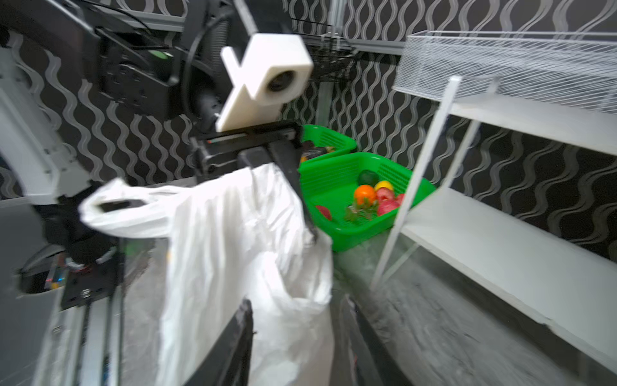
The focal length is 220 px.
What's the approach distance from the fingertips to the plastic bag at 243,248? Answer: 4.2 cm.
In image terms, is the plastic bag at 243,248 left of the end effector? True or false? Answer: True.
